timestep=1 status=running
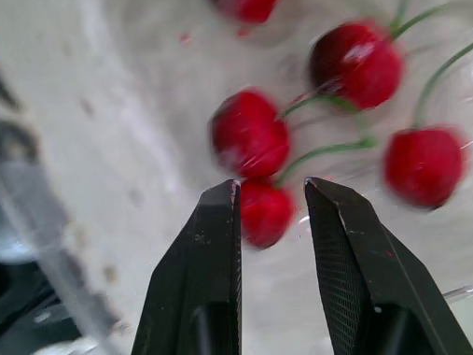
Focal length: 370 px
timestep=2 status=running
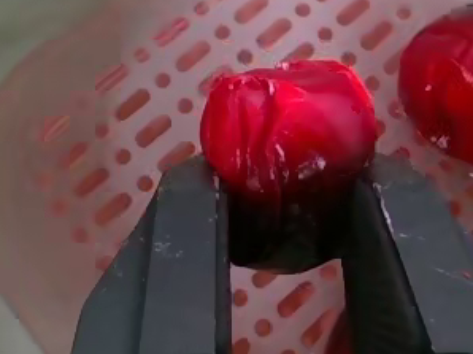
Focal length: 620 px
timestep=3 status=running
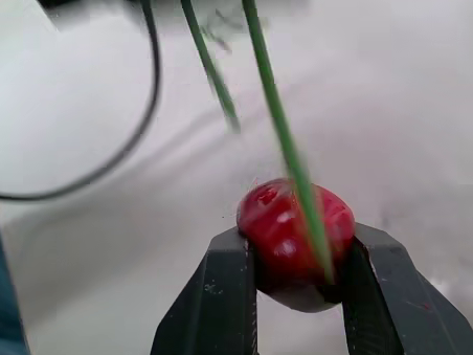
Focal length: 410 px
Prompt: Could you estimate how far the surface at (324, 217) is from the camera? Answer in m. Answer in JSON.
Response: {"estimate_m": 0.080}

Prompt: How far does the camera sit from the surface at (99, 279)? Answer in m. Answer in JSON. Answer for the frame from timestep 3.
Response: {"estimate_m": 0.249}

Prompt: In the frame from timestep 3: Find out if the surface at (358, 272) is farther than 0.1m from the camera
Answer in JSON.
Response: {"estimate": false}

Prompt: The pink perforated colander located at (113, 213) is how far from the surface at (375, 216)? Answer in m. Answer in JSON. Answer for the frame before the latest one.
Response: {"estimate_m": 0.070}

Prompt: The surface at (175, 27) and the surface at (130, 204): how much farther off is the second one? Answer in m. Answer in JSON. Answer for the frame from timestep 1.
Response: {"estimate_m": 0.026}

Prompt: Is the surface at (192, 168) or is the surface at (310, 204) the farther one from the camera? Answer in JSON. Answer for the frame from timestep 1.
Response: {"estimate": "surface at (192, 168)"}

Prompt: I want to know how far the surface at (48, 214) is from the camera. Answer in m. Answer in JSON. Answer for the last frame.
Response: {"estimate_m": 0.294}

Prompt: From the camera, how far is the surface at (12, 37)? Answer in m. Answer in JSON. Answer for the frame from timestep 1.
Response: {"estimate_m": 0.143}

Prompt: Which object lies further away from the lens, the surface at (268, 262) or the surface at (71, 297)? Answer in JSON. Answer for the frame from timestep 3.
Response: {"estimate": "surface at (71, 297)"}

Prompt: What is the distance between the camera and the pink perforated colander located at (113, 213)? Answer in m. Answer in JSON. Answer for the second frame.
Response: {"estimate_m": 0.131}

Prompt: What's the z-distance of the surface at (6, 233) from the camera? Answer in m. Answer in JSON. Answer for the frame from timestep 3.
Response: {"estimate_m": 0.300}

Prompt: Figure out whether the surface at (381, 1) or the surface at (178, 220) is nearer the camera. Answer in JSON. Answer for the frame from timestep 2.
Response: {"estimate": "surface at (178, 220)"}

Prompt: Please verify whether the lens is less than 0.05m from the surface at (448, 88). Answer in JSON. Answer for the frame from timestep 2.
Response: {"estimate": false}

